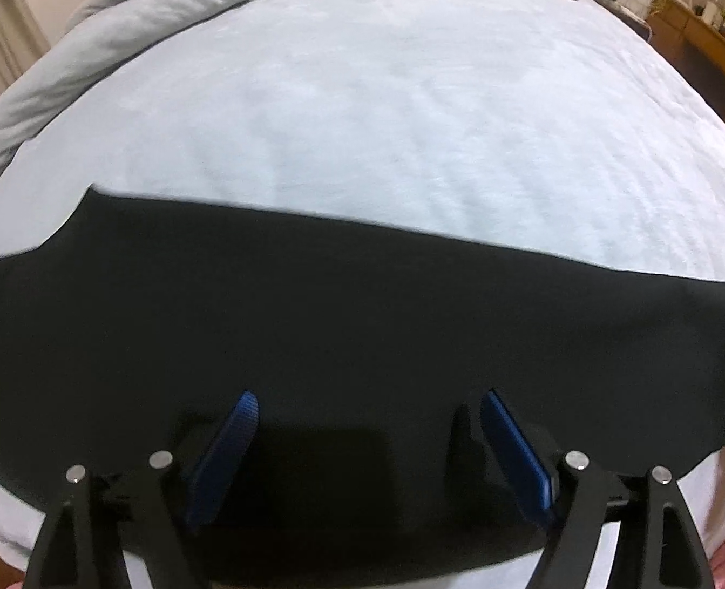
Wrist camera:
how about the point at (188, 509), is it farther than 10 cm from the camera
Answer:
Nope.
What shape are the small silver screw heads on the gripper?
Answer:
Round
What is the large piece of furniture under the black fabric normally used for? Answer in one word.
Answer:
Sleeping
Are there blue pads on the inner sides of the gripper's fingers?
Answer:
Yes, on both fingers
